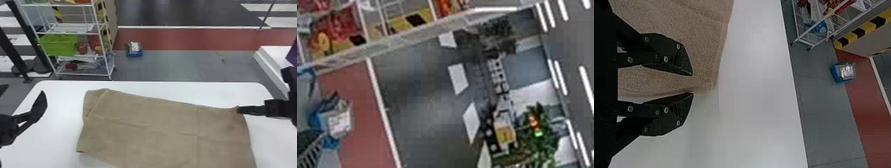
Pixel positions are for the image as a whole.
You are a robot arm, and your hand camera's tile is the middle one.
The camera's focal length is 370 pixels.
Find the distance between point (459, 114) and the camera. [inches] ~256.3in
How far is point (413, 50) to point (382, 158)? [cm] ~204.8cm
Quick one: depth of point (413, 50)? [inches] ~188.7in
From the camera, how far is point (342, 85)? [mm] ~2656mm
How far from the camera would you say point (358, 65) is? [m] ~3.008m
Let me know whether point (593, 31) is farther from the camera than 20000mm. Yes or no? no
